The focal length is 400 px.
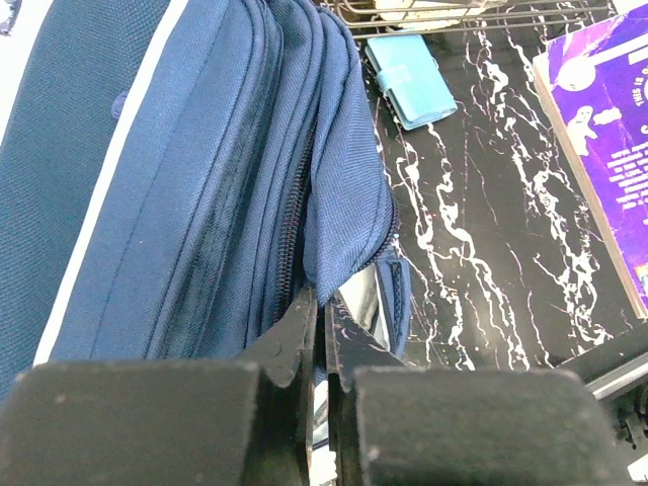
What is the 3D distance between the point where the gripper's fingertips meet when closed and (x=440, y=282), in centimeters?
29.6

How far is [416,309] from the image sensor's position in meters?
0.40

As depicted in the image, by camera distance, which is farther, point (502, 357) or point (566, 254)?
point (566, 254)

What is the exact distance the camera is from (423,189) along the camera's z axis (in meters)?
0.43

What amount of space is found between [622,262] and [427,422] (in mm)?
294

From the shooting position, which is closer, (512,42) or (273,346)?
(273,346)

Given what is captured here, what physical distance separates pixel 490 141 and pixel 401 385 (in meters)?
0.49

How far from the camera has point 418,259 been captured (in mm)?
415

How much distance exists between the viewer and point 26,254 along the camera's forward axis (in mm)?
145

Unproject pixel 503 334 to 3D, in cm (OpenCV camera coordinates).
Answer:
(19.3, 9.5, 42.6)

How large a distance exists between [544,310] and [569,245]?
3.58 inches

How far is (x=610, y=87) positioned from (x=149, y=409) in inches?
13.10

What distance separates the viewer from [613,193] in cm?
26.3

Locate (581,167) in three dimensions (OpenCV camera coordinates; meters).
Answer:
(0.179, -0.055, 0.273)

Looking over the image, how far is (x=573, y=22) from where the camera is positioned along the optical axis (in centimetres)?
54.8

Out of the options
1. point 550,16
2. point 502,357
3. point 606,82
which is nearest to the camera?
point 606,82

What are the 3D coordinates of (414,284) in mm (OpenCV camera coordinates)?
(92, 39, 409)

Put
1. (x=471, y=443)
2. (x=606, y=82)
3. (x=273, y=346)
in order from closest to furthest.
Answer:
(x=471, y=443) < (x=273, y=346) < (x=606, y=82)

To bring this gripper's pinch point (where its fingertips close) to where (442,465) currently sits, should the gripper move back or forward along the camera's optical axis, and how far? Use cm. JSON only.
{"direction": "back", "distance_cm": 11.6}

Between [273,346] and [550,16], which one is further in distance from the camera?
[550,16]

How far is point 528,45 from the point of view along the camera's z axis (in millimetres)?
516

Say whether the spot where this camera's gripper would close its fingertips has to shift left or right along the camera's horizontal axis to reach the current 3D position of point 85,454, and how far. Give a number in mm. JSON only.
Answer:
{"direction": "left", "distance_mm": 17}

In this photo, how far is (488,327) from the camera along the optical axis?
423 millimetres

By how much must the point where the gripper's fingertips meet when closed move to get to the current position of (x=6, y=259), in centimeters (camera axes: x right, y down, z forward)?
(-11.5, -1.5, -0.6)

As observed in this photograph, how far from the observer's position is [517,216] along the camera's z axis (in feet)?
1.51

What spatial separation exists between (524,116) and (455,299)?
25.7 cm

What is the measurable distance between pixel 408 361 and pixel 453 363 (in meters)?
0.36
